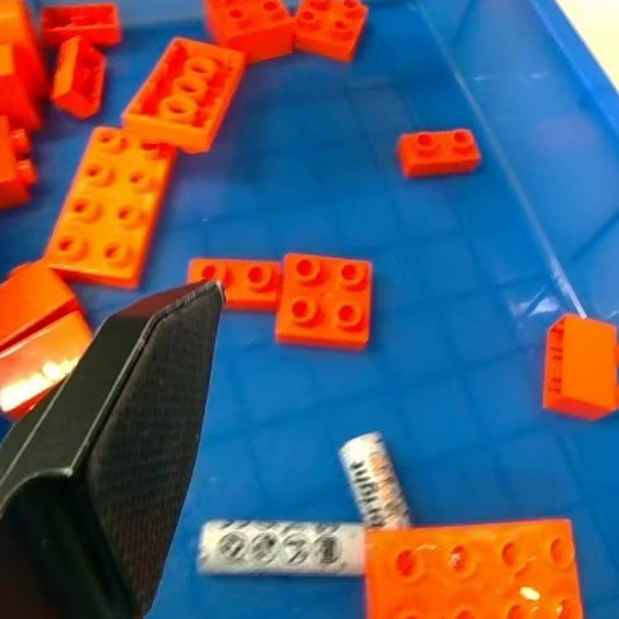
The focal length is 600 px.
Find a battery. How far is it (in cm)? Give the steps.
Position in the image: (234, 546)
Edge pixels: (199, 547), (363, 549)
Apparent size = √((363 - 199)² + (549 - 547)²) = 164 px
Physical size ≈ 4.5 cm
Depth = focal length × physical size / apparent size = 600 × 4.5 / 164 = 16.5 cm
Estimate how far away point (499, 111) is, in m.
0.251
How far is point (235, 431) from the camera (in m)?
0.189
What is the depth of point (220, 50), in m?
0.250
